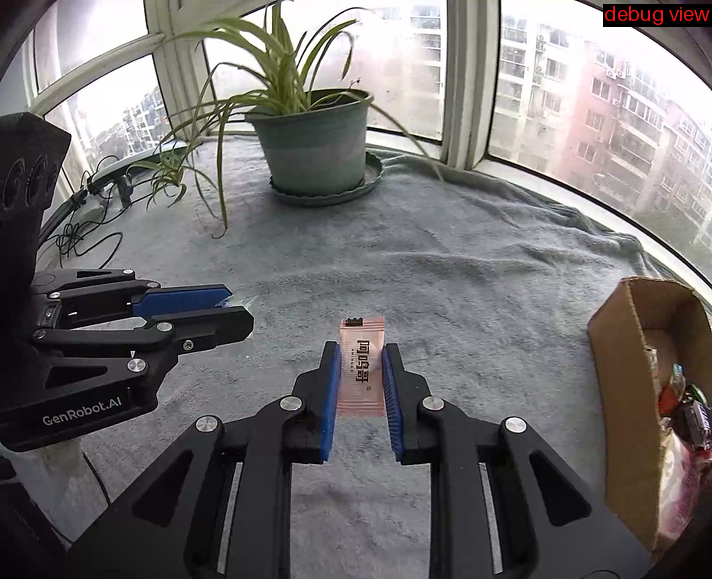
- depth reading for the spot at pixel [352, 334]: 5.1 inches.
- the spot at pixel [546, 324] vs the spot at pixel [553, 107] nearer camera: The spot at pixel [546, 324].
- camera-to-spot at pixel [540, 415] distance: 5.5 inches.
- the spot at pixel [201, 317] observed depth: 4.7 inches.
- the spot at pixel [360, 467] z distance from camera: 5.3 inches.
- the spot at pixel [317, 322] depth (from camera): 8.1 inches.
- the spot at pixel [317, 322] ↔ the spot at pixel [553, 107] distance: 15.1 inches.
